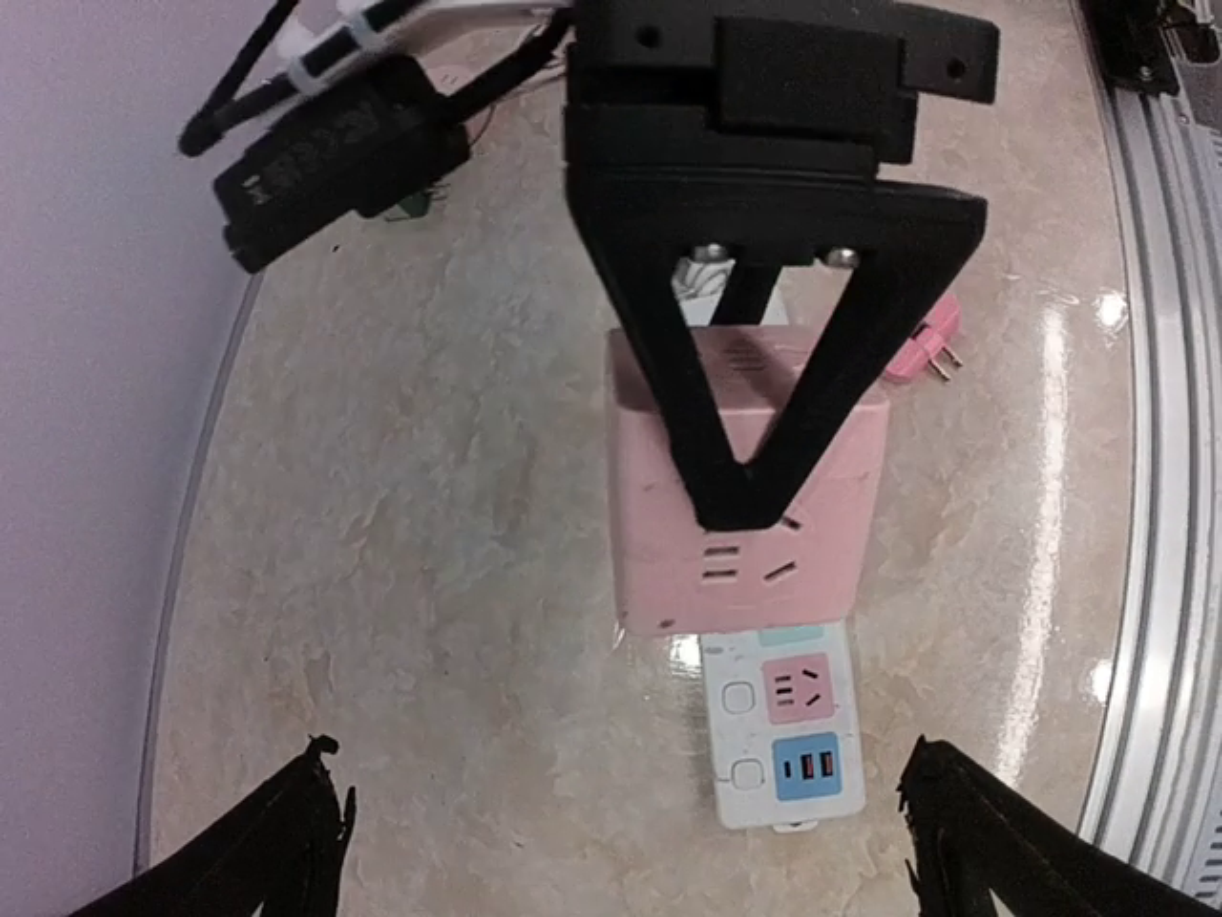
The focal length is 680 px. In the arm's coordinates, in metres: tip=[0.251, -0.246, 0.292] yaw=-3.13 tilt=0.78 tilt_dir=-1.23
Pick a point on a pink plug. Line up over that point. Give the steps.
Pink plug: pixel (936, 344)
Going straight down, the gripper lands at: (769, 683)
Error right in the picture ≈ 0.112 m
Error up in the picture ≈ 0.181 m
Picture right, in the arm's axes = (cos(yaw), sin(yaw)) = (cos(-3.13), sin(-3.13)) = (-1.000, -0.012)
Picture up, in the arm's axes = (-sin(yaw), cos(yaw)) = (0.012, -1.000)
Move = error right · picture right + error up · picture up = 0.112 · (-1.000, -0.012) + 0.181 · (0.012, -1.000) = (-0.110, -0.182) m
Target = tip + move = (0.251, -0.246) + (-0.110, -0.182) = (0.141, -0.428) m
Distance to move = √((-0.110)² + (-0.182)²) = 0.213 m
Already lined up (within 0.02 m)? 0.213 ≥ 0.02, so no
